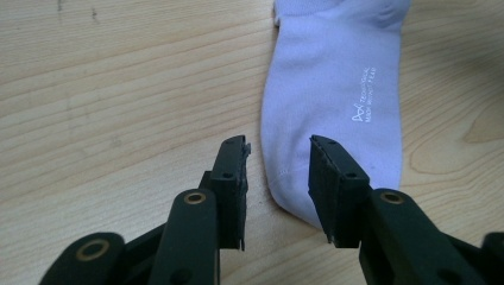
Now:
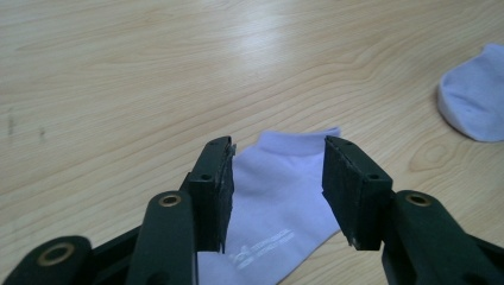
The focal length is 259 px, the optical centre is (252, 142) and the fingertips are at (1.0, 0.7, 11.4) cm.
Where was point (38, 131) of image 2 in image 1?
[90, 11]
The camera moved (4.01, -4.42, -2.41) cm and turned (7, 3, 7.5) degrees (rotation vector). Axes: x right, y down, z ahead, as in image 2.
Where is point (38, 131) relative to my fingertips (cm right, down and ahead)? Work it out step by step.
Match in image 1: (90, 11)
Lens distortion: small
Without the rotation = (90, 11) rotated by (-7, -3, -7.5) degrees = (65, 67)
Shift in y = 67 - 131 = -64 px
Pixels from centre = 67 - 142 = -75 px
Depth = (focal length * move down - pixels from centre * move ahead) / shift = (259 * (-4.42) - (-75) * (-2.41)) / (-64) = (-1144.78 - 180.75) / (-64) = -1325.53 / (-64) = 20.7 cm
Right of the camera ≈ -17.3 cm
Down from the camera ≈ -0.9 cm
From the fingertips = (right, down, depth) - fingertips = (-17.3, -0.9, 20.7) - (1.0, 0.7, 11.4) = (-18.3, -1.6, 9.3) cm
Would the fingertips close on that exact spot? no
